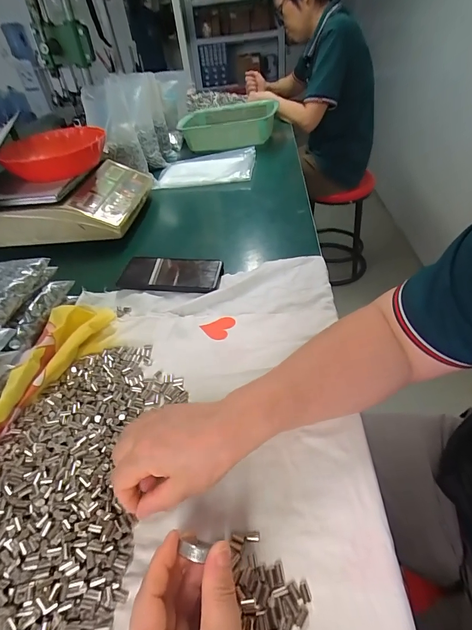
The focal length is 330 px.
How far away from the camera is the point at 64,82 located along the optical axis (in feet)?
4.200

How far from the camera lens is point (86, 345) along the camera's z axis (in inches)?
17.43

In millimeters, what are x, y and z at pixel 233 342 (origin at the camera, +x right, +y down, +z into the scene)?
(-4, 35, 427)

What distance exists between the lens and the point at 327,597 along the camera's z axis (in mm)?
236

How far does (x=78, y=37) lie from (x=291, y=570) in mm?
1505

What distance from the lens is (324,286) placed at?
1.582ft

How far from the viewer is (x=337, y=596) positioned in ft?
0.773

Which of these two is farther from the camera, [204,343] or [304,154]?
[304,154]

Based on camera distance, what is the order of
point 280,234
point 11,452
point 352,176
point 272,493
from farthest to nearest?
point 352,176 → point 280,234 → point 11,452 → point 272,493

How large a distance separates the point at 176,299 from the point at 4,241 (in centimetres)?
41.3

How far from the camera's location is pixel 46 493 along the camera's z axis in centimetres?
28.9

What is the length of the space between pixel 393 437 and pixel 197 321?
321 millimetres

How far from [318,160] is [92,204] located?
92.2 centimetres

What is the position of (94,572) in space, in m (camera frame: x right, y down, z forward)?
(-0.108, 0.196, 0.254)

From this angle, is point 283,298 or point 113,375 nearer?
point 113,375

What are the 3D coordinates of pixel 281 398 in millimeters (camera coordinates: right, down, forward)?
(38, 71, 281)

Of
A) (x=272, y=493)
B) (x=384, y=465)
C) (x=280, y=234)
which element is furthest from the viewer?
(x=280, y=234)

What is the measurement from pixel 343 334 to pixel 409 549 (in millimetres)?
297

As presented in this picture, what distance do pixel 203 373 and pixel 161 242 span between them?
420 mm

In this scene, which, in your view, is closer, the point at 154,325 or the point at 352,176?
the point at 154,325

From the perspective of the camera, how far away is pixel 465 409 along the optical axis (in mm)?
513

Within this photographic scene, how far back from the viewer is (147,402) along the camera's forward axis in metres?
0.374

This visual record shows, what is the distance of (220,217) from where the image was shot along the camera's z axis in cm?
74.8
